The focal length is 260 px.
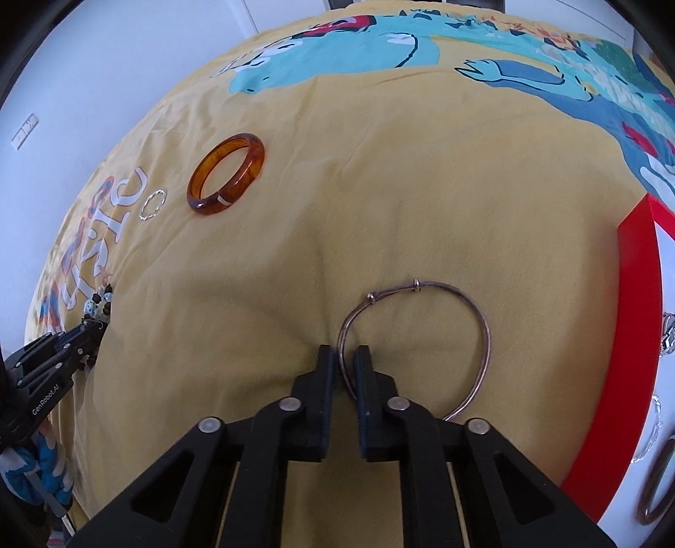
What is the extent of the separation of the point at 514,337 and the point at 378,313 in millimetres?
61

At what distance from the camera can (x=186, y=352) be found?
0.401 ft

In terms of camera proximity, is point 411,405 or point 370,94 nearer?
point 411,405

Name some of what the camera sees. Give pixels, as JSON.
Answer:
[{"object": "red-rimmed tray", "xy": [637, 337]}, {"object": "thin metal bangle", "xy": [485, 333]}]

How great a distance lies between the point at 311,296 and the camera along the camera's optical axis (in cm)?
11.9

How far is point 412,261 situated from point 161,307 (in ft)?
0.508

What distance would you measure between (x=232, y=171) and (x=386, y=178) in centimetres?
11.9

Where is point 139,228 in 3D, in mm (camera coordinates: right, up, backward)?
(-199, 58, -192)

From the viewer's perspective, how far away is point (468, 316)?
10.1 centimetres

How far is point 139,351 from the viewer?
130mm

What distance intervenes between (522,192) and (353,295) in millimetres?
110

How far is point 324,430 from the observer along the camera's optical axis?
68 mm

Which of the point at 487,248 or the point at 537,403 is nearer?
the point at 537,403

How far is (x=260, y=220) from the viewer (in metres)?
0.145

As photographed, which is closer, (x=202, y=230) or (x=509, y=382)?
(x=509, y=382)

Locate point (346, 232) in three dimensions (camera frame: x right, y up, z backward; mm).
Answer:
(2, 27, -128)

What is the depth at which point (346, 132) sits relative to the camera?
0.157 meters

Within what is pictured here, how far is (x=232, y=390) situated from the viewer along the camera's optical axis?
4.29 inches
